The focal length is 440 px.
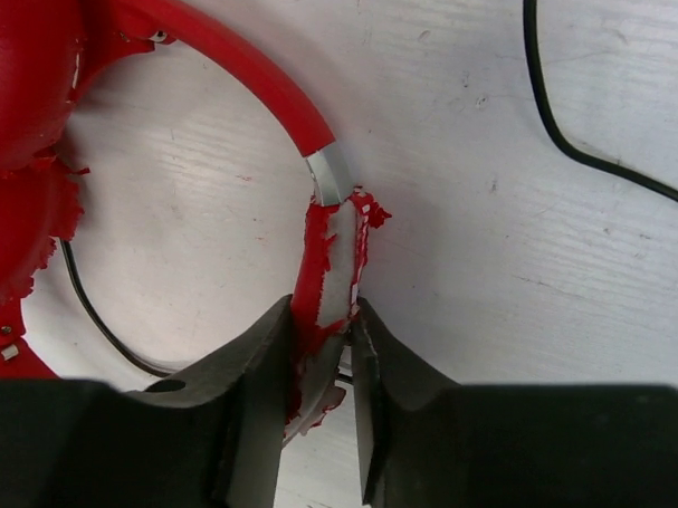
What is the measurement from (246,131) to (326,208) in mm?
40

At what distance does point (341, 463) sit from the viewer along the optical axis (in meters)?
0.181

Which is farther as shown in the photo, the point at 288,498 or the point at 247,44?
the point at 288,498

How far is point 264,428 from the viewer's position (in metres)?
0.095

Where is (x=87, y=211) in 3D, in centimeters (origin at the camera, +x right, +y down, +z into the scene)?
(-9.9, -1.7, 17.2)

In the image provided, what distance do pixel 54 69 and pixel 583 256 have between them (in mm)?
147

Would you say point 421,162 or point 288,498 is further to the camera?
point 288,498

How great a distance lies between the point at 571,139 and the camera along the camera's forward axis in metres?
0.111

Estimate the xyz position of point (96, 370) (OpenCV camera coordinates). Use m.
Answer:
(-0.117, 0.056, 0.209)

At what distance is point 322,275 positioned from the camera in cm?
12.5

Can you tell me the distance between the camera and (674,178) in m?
0.107

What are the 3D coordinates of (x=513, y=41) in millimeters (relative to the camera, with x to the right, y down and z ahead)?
(43, -52, 107)

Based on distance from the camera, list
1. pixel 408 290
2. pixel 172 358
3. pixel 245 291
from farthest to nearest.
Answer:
1. pixel 172 358
2. pixel 245 291
3. pixel 408 290

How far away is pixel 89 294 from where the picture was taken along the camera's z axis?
190mm

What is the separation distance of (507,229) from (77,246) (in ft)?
0.548

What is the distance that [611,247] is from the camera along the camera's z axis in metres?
0.117

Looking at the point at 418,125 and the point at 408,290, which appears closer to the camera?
the point at 418,125

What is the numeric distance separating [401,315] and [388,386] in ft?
0.227

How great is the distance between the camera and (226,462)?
64 mm

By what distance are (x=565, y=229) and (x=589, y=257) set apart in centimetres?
1.0

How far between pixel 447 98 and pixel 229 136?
0.068 metres

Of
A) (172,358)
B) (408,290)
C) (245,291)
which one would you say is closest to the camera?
(408,290)

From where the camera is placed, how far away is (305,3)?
11.9cm
